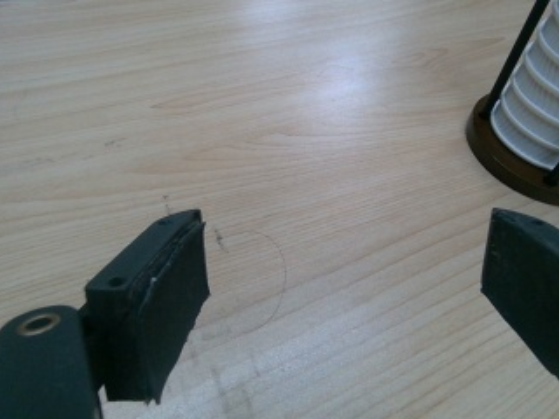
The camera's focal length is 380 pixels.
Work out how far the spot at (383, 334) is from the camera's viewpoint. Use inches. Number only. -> 6.8
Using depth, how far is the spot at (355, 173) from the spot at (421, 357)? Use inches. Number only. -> 4.4
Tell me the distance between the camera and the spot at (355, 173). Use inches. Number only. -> 9.2
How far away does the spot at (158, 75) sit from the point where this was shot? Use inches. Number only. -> 11.3
